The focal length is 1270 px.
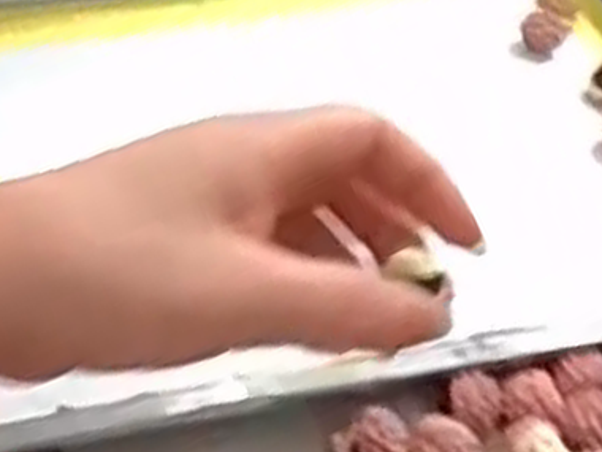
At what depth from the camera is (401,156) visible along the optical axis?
1.133 feet

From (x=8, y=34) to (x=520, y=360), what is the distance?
0.28 m

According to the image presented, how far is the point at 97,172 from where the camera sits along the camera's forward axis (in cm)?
30.9

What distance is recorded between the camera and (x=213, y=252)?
0.970 ft

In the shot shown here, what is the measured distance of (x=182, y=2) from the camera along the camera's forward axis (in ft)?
1.91

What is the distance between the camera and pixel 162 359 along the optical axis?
1.013 feet

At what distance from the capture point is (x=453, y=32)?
0.57m

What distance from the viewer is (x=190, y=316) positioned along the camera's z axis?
30.3 centimetres

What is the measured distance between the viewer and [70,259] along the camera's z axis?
288 millimetres

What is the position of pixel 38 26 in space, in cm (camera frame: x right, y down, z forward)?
(-11.6, -8.9, 56.2)

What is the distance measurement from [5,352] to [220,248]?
0.06m

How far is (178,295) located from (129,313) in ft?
0.04

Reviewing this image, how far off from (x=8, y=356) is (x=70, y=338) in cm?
1.5

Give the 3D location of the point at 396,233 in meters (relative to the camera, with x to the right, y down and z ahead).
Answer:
(0.027, 0.002, 0.359)

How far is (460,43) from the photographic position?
568mm

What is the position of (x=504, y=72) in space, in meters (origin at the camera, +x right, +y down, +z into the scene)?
(0.089, -0.067, 0.557)
